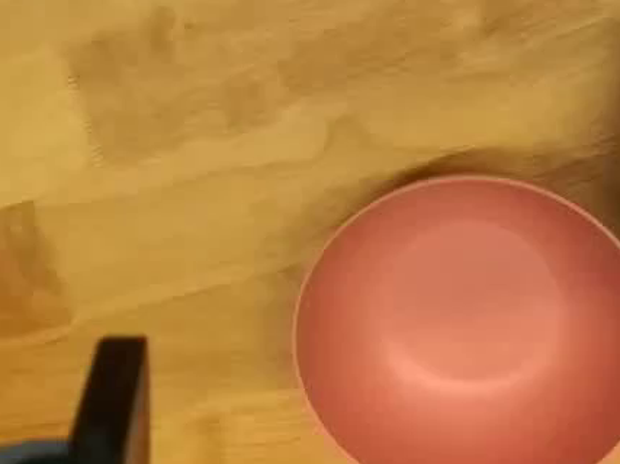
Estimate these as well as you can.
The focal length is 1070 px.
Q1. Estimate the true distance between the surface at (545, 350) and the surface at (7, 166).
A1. 31.3 centimeters

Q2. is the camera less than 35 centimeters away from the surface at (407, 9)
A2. no

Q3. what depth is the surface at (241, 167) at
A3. 57.4 centimeters

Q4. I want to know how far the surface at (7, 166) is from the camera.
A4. 59.6 centimeters

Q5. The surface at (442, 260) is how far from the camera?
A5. 57.0 centimeters

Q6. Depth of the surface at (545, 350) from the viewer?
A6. 57.2 centimeters

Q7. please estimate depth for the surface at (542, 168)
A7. 54.9 centimeters

